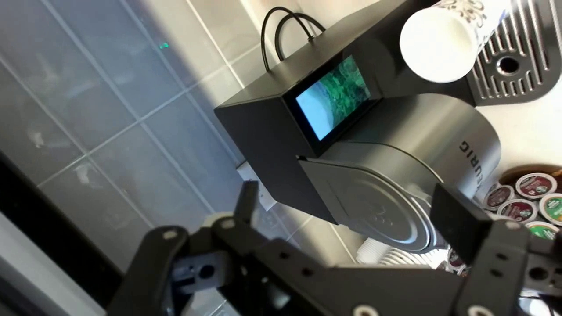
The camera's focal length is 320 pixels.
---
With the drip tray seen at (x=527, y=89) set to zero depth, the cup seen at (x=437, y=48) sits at -7 centimeters.
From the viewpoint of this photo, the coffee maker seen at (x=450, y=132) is 30 centimeters away.
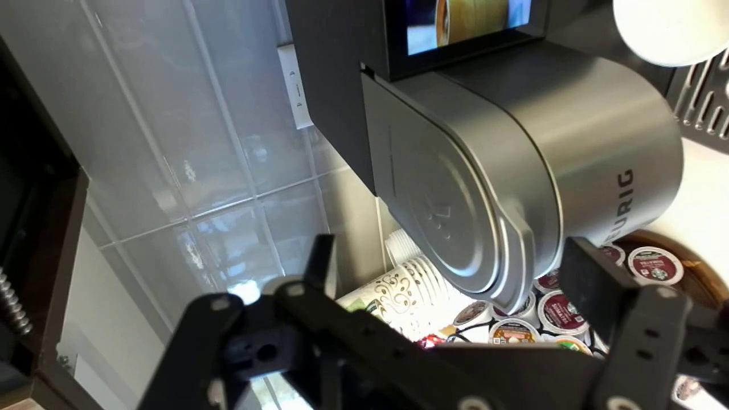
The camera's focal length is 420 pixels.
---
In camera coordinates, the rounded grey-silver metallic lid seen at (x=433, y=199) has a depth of 25 centimeters.
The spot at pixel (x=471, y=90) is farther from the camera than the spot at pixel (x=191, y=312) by 14 centimeters.
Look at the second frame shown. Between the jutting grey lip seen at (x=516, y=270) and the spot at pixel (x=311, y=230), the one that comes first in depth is the jutting grey lip seen at (x=516, y=270).
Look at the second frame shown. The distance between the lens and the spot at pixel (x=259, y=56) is 55 centimeters.
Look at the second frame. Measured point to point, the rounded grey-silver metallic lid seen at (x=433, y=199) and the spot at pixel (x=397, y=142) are 5 centimeters apart.
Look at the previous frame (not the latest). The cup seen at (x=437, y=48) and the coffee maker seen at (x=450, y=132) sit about 11 centimeters from each other.
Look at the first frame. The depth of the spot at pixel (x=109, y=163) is 56 centimeters.
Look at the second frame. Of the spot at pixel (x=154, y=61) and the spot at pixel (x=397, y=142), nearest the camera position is the spot at pixel (x=397, y=142).
